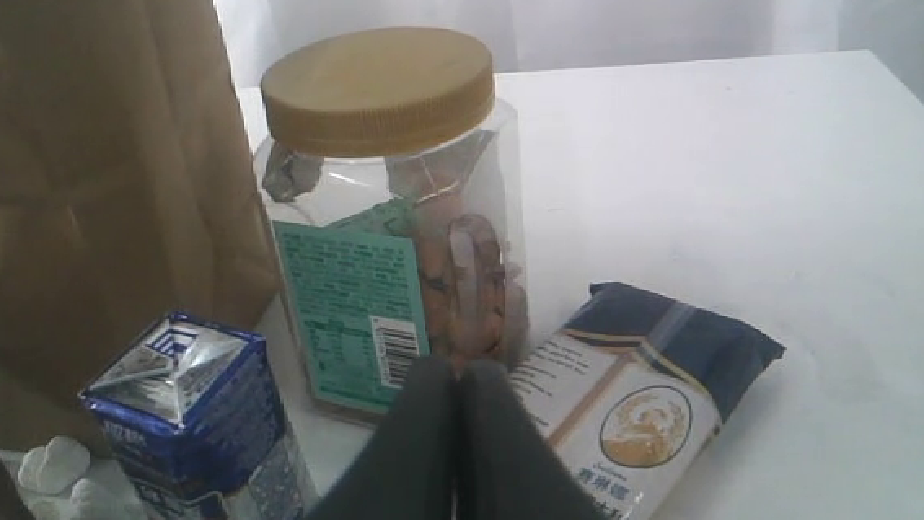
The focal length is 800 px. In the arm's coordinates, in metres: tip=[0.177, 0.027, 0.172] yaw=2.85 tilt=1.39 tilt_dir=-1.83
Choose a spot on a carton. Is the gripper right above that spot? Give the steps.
Carton: pixel (194, 427)
Spot straight below the gripper: below the picture
Error right in the picture ≈ -0.096 m
Error up in the picture ≈ 0.097 m
Picture right, in the arm's axes = (cos(yaw), sin(yaw)) = (cos(2.85), sin(2.85)) = (-0.958, 0.287)
Picture up, in the arm's axes = (-sin(yaw), cos(yaw)) = (-0.287, -0.958)
Move = error right · picture right + error up · picture up = -0.096 · (-0.958, 0.287) + 0.097 · (-0.287, -0.958) = (0.064, -0.120) m
Target = tip + move = (0.177, 0.027) + (0.064, -0.120) = (0.241, -0.093) m
Length of the move = √(0.064² + (-0.120)²) = 0.136 m
Lined up (within 0.02 m)? 0.136 ≥ 0.02, so no
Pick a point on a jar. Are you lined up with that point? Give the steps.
Jar: pixel (387, 206)
Spot straight below the gripper: below the picture
Error right in the picture ≈ -0.038 m
Error up in the picture ≈ 0.189 m
Picture right, in the arm's axes = (cos(yaw), sin(yaw)) = (cos(2.85), sin(2.85)) = (-0.958, 0.287)
Picture up, in the arm's axes = (-sin(yaw), cos(yaw)) = (-0.287, -0.958)
Move = error right · picture right + error up · picture up = -0.038 · (-0.958, 0.287) + 0.189 · (-0.287, -0.958) = (-0.018, -0.192) m
Target = tip + move = (0.177, 0.027) + (-0.018, -0.192) = (0.159, -0.165) m
Length of the move = √((-0.018)² + (-0.192)²) = 0.193 m
Lined up (within 0.02 m)? 0.193 ≥ 0.02, so no
